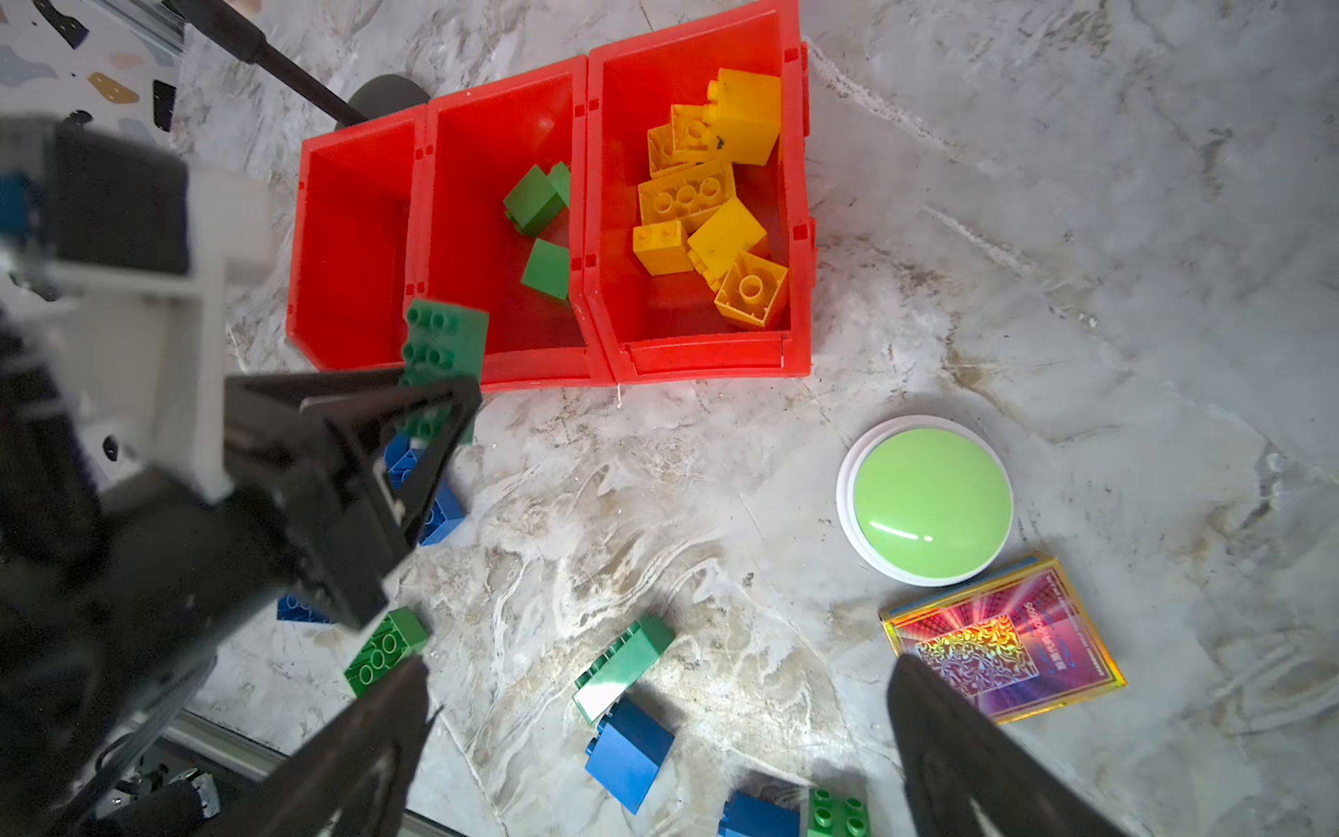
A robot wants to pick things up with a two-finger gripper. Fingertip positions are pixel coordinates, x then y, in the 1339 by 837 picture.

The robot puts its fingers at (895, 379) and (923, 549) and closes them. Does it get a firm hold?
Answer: No

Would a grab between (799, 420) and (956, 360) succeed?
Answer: No

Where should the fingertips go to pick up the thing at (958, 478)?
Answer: [[829, 503], [996, 449]]

